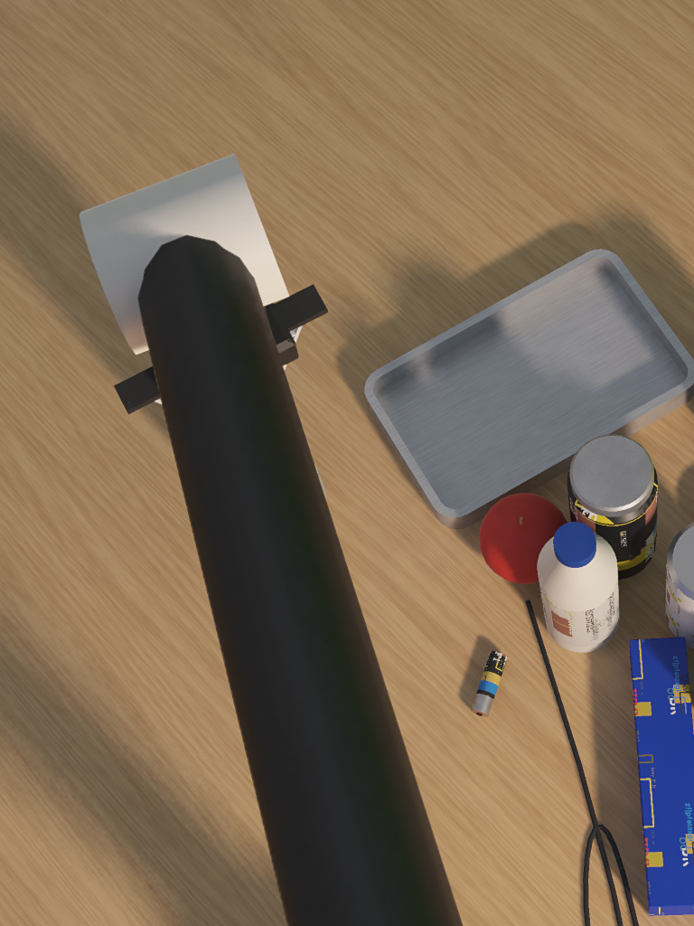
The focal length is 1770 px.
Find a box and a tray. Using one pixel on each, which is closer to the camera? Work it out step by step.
Box: pixel (665, 770), depth ≈ 130.0 cm
Tray: pixel (529, 386), depth ≈ 147.8 cm
Comparison: 130.0 < 147.8
Closer: box
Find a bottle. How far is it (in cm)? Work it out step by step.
Location: (579, 588)
Opposite edges: (541, 591), (617, 582)
Size in the image = √((617 - 541)² + (591 - 582)²) = 77 px
Physical size ≈ 5.6 cm
Distance from the camera = focal length × physical size / size in the image = 1770 × 5.6 / 77 = 128.7 cm
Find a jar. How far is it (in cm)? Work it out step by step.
Location: (616, 498)
Opposite edges: (569, 506), (656, 506)
Size in the image = 656 - 569 = 87 px
Physical size ≈ 6.3 cm
Distance from the camera = focal length × physical size / size in the image = 1770 × 6.3 / 87 = 128.2 cm
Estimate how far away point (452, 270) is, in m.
1.537
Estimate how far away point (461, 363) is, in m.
1.497
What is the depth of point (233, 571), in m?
0.716
